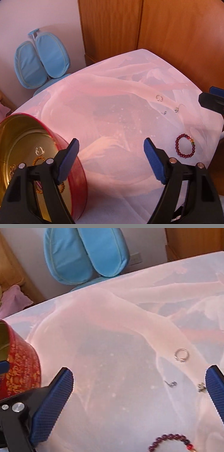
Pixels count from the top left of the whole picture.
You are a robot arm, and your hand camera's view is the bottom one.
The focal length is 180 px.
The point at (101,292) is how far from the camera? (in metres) 0.400 m.
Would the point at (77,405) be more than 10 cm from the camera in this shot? Yes.
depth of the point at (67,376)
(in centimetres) 11.1 cm.
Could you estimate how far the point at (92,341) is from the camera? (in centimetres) 33.0 cm.
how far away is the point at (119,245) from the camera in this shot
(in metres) 0.771 m.
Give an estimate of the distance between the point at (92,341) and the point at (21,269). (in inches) 46.2 in.
